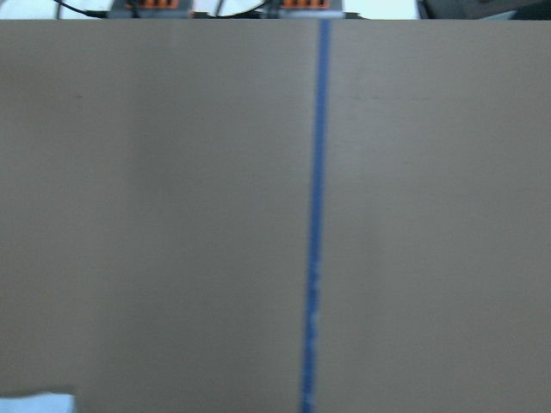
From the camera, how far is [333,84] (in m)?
0.350

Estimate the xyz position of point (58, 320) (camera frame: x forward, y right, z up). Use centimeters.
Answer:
(31.4, -17.3, -9.1)

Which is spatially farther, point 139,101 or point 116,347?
point 139,101

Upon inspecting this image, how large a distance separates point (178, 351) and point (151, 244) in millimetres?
87

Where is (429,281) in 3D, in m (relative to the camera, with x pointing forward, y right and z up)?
(0.316, 0.121, -0.061)

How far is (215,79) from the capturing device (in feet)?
1.159

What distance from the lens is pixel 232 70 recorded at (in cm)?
35.4

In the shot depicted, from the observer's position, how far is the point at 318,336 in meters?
0.308

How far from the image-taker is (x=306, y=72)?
35.3 cm

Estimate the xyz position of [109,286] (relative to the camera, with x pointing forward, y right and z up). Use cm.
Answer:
(31.9, -13.4, -6.5)

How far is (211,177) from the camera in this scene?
13.21 inches

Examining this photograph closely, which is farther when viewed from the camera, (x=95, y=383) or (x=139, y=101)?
(x=139, y=101)

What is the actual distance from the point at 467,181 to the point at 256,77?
20.1 cm

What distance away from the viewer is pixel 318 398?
0.984ft

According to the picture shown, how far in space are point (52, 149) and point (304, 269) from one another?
0.782 feet

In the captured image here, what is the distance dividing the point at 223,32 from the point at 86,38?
126 millimetres

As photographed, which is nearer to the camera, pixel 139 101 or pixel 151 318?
pixel 151 318

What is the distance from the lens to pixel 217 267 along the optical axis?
321 millimetres

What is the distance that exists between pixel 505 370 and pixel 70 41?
46.0 cm

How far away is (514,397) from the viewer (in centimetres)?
29.8

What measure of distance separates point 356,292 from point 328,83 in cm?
18.2
